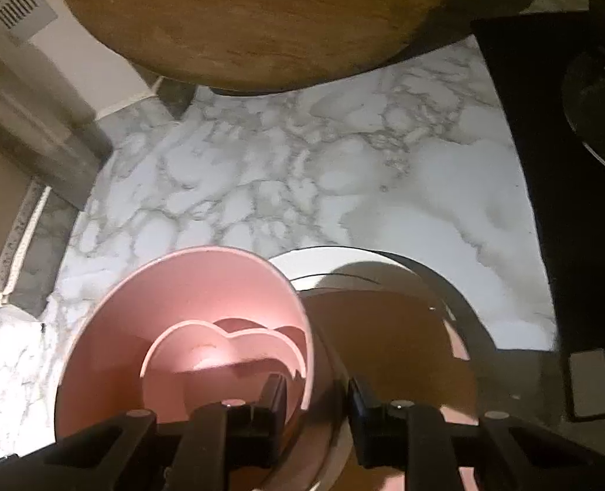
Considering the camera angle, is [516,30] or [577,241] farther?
[516,30]

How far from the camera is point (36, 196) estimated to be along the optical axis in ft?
1.530

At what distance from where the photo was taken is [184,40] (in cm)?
39.8

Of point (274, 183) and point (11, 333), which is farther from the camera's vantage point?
point (11, 333)

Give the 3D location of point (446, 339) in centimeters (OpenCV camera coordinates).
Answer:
(7.3, 4.7, 21.1)

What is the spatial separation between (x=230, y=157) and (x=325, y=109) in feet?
0.352

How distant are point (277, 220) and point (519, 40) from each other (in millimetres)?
306

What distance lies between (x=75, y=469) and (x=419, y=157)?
339 mm

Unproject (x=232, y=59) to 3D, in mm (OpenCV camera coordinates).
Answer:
(-72, -193, 421)

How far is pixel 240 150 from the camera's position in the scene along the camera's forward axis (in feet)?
1.445

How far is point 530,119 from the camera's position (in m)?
0.320

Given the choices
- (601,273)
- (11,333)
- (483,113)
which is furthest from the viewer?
(11,333)

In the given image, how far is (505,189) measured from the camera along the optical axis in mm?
304

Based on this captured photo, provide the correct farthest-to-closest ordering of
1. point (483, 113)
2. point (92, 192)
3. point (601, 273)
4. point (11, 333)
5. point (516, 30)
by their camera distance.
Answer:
point (92, 192) > point (11, 333) > point (516, 30) > point (483, 113) > point (601, 273)

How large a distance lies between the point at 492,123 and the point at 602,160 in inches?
4.00

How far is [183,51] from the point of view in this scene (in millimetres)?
411

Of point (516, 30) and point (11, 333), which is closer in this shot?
point (516, 30)

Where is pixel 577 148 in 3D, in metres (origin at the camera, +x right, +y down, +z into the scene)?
(0.213, -0.081, 0.288)

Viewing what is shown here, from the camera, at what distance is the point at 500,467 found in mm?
67

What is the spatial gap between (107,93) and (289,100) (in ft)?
0.763

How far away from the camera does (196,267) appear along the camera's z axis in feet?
0.542

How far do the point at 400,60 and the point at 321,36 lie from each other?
8.9 centimetres

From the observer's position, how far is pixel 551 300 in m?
0.250
